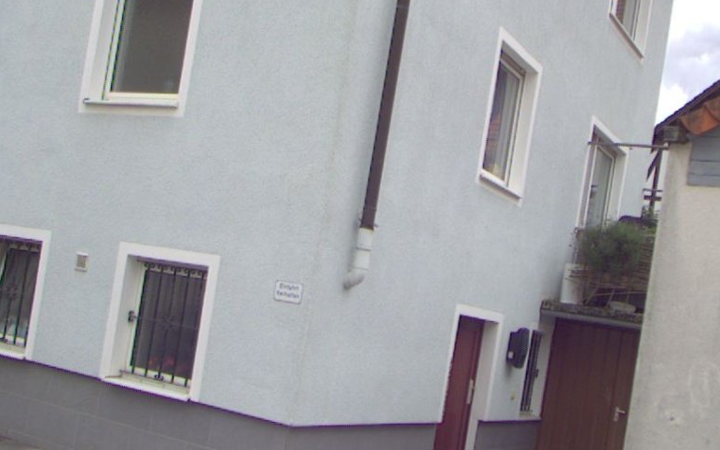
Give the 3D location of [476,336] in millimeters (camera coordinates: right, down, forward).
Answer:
(1225, 1140, 9607)

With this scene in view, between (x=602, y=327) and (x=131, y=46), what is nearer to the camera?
(x=131, y=46)

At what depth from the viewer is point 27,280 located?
8428 millimetres

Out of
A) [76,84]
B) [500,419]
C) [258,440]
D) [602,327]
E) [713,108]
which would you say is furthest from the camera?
[602,327]

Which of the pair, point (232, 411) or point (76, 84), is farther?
point (76, 84)

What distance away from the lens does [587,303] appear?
36.1 feet

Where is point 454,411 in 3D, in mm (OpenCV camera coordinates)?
(977, 1844, 9335)

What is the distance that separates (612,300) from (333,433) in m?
4.91

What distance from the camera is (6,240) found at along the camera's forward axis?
862cm

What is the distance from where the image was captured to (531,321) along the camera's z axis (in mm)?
10343

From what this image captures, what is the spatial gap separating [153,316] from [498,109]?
14.2ft

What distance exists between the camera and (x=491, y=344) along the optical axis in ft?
31.7

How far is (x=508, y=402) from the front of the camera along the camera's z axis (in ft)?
33.1

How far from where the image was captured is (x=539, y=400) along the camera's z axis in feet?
36.5

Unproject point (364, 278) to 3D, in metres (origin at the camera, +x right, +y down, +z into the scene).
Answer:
(0.04, 0.40, 6.93)

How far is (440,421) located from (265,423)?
238 cm

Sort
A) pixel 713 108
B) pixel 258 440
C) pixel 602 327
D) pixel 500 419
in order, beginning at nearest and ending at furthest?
pixel 713 108
pixel 258 440
pixel 500 419
pixel 602 327

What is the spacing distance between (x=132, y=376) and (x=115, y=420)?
37 centimetres

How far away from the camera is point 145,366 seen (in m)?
7.86

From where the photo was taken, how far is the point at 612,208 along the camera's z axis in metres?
13.0

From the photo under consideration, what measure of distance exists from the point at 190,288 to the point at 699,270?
398cm

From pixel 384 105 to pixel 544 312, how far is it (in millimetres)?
4513

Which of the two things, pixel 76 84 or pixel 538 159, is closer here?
pixel 76 84
